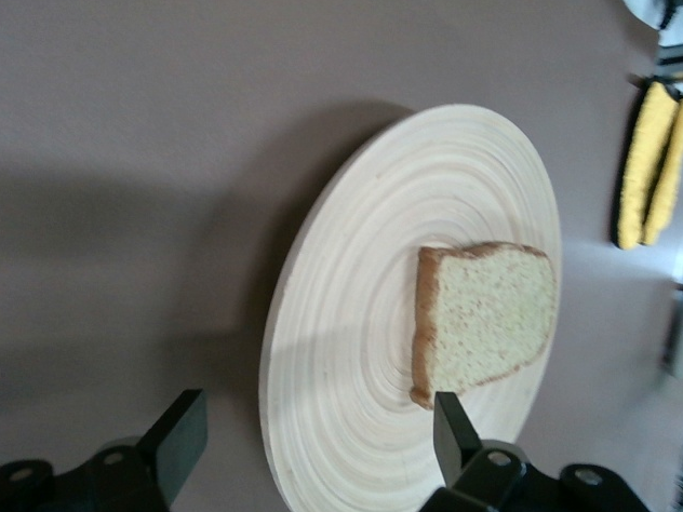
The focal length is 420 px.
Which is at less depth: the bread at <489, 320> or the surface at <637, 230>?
bread at <489, 320>
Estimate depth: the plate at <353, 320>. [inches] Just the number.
10.0
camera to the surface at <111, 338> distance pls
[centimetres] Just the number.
18.4
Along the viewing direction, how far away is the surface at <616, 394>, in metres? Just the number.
0.749
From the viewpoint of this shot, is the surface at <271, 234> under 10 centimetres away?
No
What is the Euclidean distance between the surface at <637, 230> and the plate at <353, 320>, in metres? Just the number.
0.553
